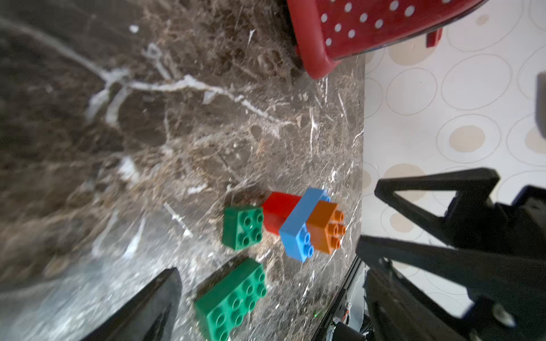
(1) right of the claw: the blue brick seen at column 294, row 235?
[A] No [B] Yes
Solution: B
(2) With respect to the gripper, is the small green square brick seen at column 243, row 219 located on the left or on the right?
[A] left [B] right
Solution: A
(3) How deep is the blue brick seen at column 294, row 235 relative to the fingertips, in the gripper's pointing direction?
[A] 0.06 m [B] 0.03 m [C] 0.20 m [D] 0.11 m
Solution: A
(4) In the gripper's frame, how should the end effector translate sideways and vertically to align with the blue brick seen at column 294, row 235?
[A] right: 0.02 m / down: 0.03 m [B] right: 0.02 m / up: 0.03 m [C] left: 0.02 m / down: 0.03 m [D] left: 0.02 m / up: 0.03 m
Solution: A
